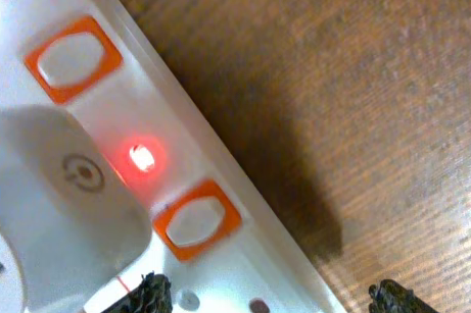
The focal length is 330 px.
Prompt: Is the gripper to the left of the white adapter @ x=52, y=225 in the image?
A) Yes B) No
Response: B)

